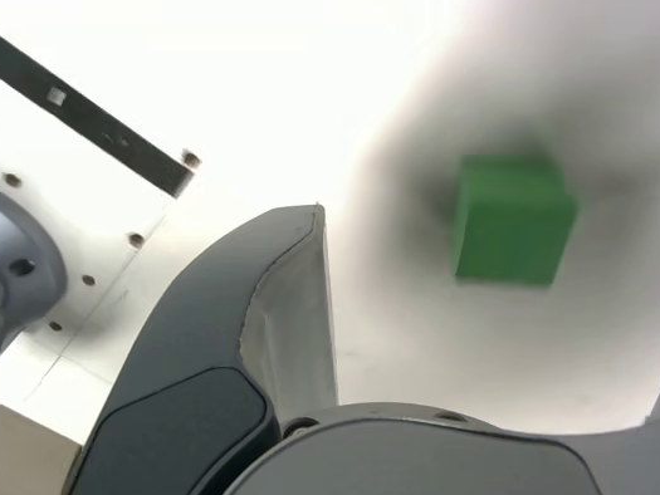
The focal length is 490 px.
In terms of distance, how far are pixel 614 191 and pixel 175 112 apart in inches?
7.81

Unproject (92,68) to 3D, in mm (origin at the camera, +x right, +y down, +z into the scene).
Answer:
(-105, -79, 213)

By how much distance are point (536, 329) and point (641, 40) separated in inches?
5.91

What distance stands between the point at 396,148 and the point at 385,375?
15.3cm

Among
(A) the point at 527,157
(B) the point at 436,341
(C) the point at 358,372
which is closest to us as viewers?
(A) the point at 527,157

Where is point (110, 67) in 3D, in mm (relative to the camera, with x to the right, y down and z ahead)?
(-96, -79, 212)

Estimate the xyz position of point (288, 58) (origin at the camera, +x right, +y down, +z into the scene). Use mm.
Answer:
(-17, -77, 201)

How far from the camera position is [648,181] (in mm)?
213

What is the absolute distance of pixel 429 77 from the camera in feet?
0.652

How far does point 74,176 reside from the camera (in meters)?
0.248

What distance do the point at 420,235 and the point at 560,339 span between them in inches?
4.12

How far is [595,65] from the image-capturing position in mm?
189

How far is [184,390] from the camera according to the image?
71 millimetres

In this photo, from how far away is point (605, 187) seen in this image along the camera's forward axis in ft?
0.713

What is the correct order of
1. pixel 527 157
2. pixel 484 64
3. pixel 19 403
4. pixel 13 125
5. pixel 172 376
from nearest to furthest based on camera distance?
pixel 172 376
pixel 484 64
pixel 527 157
pixel 13 125
pixel 19 403

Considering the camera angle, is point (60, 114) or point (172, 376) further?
point (60, 114)

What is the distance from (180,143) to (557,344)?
228 mm

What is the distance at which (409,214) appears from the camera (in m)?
0.237

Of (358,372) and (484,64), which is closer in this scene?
(484,64)

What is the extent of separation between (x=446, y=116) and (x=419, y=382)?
6.80 inches

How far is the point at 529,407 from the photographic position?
310 millimetres

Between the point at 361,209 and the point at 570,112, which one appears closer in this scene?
the point at 570,112

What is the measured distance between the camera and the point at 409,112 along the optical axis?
20.8cm
